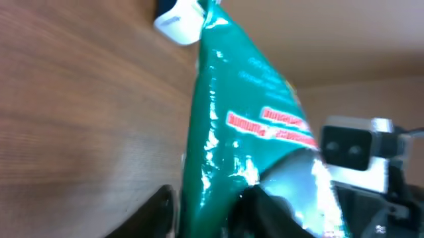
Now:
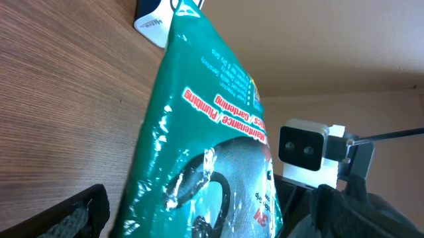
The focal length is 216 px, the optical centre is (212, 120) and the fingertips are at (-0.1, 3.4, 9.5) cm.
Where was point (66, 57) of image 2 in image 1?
[94, 59]
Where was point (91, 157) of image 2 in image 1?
[121, 155]
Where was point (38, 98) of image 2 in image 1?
[71, 100]
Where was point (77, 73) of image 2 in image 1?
[104, 75]
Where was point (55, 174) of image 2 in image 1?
[90, 172]
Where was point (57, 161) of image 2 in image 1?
[91, 160]
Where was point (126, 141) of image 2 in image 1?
[153, 139]
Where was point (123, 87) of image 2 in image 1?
[147, 87]
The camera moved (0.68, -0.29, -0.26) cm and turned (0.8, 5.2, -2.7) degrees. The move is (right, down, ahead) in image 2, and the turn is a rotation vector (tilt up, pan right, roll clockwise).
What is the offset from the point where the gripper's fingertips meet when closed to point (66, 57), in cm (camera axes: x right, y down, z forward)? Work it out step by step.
In image 1: (94, 59)
Lens distortion: small
With the camera's turn undone = (94, 59) rotated by (-0.8, -5.2, 2.7) degrees = (71, 53)
Shift in x = 71 − 66 = 5 px, too small to triangulate
Depth by eye ≈ 23.6 cm
Right of the camera ≈ -16.2 cm
Down from the camera ≈ -7.0 cm
From the fingertips = (right, down, depth) − fingertips = (-16.2, -7.0, 23.6) − (-0.1, 3.4, 9.5) = (-16.1, -10.4, 14.1) cm
If I closed now, would that point be between the fingertips? no
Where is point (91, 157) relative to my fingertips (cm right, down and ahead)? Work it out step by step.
In image 1: (121, 155)
Lens distortion: small
With the camera's turn undone = (121, 155) rotated by (-0.8, -5.2, 2.7) degrees = (95, 155)
Shift in x = 95 − 91 = 4 px, too small to triangulate
Depth by eye ≈ 26.0 cm
Right of the camera ≈ -14.8 cm
Down from the camera ≈ 4.6 cm
From the fingertips = (right, down, depth) − fingertips = (-14.8, 4.6, 26.0) − (-0.1, 3.4, 9.5) = (-14.7, 1.2, 16.5) cm
If I closed now, would that point be between the fingertips? no
